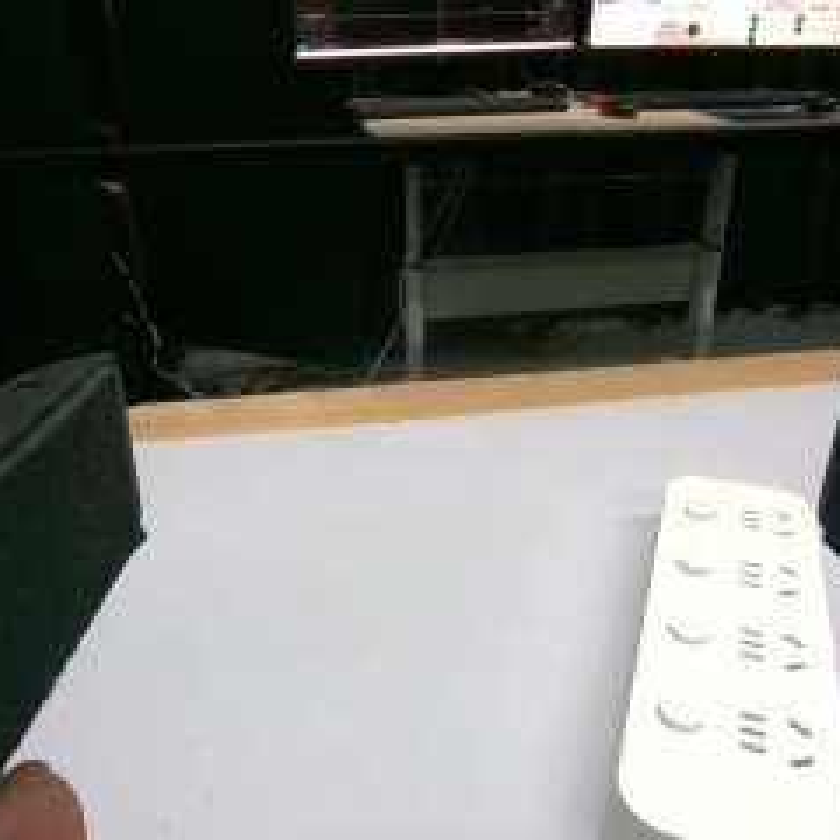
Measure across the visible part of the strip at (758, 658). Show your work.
Actual size ≈ 7.1 cm
Opposite edges: (638, 658), (834, 658)
Size in pixels = 834 − 638 = 196 px
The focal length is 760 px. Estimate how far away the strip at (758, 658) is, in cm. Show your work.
Distance from the camera = focal length × actual size / size in pixels = 760 × 7.1 / 196 = 27.5 cm
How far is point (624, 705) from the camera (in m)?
0.295
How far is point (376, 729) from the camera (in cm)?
28.6
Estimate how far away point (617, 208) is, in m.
2.448
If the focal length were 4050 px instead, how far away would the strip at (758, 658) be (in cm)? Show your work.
Distance from the camera = focal length × actual size / size in pixels = 4050 × 7.1 / 196 = 146.7 cm
